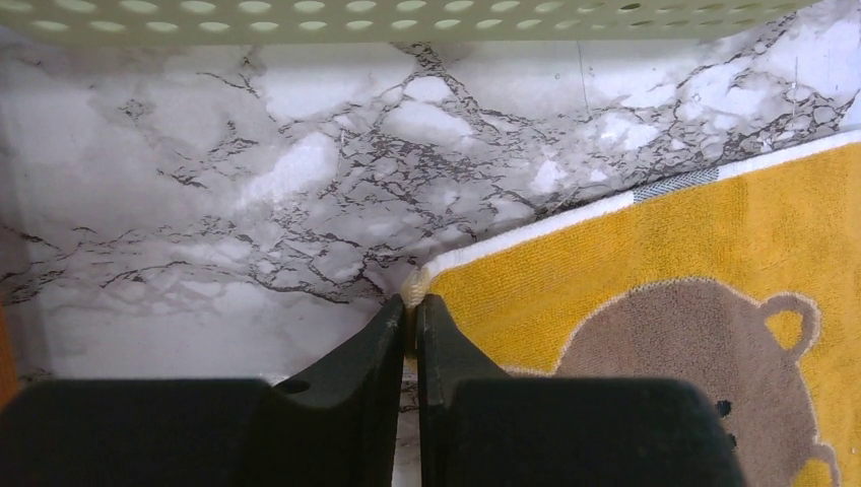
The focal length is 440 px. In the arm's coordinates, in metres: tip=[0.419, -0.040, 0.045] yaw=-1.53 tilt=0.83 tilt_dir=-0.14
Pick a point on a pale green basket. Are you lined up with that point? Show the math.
Pale green basket: pixel (93, 22)
Going straight down, the gripper lands at: (401, 290)
Error right in the image ≈ -0.093 m
Error up in the image ≈ 0.085 m
Image right, in the arm's axes = (cos(yaw), sin(yaw)) = (cos(-1.53), sin(-1.53)) = (0.041, -0.999)
Image up, in the arm's axes = (-sin(yaw), cos(yaw)) = (0.999, 0.041)
Move = error right × image right + error up × image up = -0.093 × (0.041, -0.999) + 0.085 × (0.999, 0.041) = (0.081, 0.096) m
Target = tip + move = (0.419, -0.040) + (0.081, 0.096) = (0.500, 0.056) m
Distance to move = √(0.081² + 0.096²) = 0.126 m
Lined up (within 0.02 m)? 0.126 ≥ 0.02, so no
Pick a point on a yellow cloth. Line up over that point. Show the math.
Yellow cloth: pixel (751, 235)
Going straight down, the gripper lands at: (401, 290)
Error right in the image ≈ 0.164 m
Error up in the image ≈ 0.021 m
Image right, in the arm's axes = (cos(yaw), sin(yaw)) = (cos(-1.53), sin(-1.53)) = (0.041, -0.999)
Image up, in the arm's axes = (-sin(yaw), cos(yaw)) = (0.999, 0.041)
Move = error right × image right + error up × image up = 0.164 × (0.041, -0.999) + 0.021 × (0.999, 0.041) = (0.028, -0.163) m
Target = tip + move = (0.419, -0.040) + (0.028, -0.163) = (0.447, -0.203) m
Distance to move = √(0.028² + (-0.163)²) = 0.165 m
Lined up already (within 0.02 m)? 0.165 ≥ 0.02, so no
